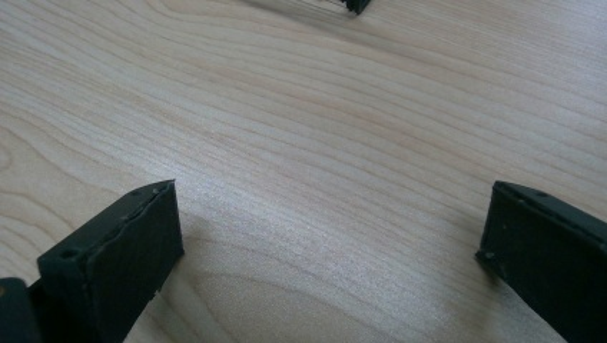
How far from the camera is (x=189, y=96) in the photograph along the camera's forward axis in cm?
12.0

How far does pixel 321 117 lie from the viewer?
0.380 ft

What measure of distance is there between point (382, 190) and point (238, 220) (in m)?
0.048

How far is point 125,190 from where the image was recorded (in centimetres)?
10.3

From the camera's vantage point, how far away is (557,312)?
0.065 m

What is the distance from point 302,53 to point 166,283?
0.100 m

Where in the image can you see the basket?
(355,5)

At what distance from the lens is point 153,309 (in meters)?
0.087

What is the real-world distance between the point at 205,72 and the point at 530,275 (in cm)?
12.5

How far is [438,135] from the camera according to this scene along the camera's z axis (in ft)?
0.371

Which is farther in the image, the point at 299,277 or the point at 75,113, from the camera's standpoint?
the point at 75,113

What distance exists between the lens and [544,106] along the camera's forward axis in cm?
11.9

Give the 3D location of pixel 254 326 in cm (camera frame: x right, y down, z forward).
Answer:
(-1.3, 4.3, 8.5)

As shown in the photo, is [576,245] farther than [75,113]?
No

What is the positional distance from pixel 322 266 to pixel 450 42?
0.364 feet

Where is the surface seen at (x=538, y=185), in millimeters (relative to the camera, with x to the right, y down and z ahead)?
(81, 4, 105)

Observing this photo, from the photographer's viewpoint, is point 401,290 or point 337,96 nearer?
point 401,290

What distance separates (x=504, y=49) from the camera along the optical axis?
133mm
